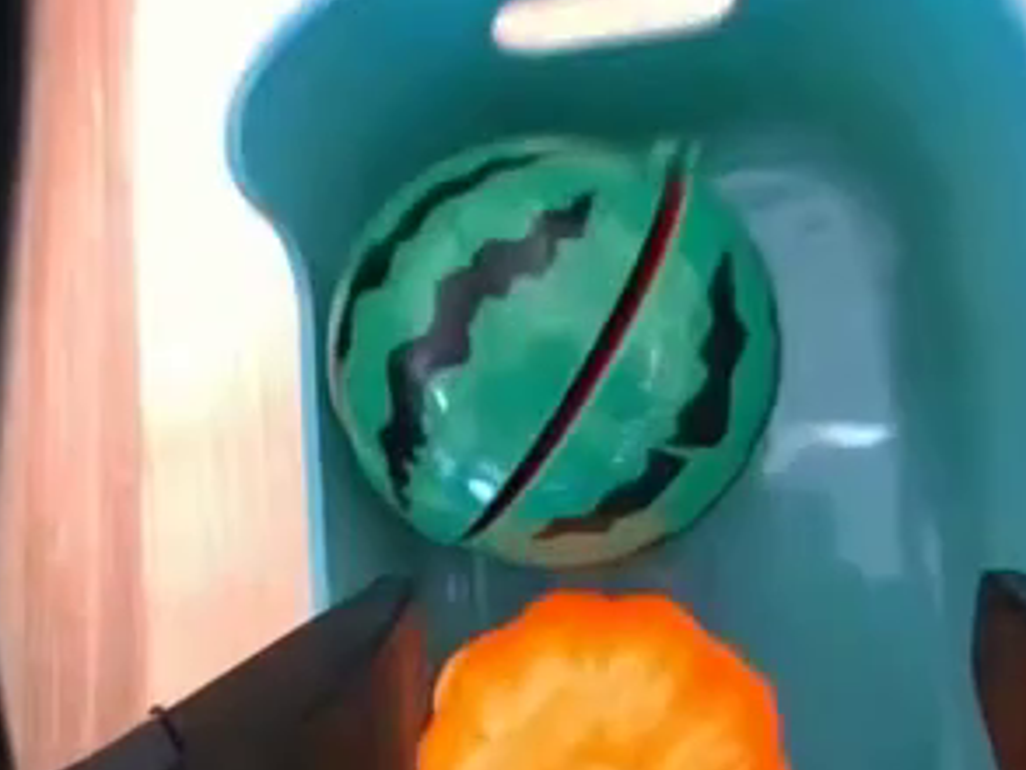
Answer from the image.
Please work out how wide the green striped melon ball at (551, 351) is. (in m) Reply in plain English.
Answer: I'd estimate 0.057 meters.
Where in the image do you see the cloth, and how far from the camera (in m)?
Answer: I don't see any cloth in this image.
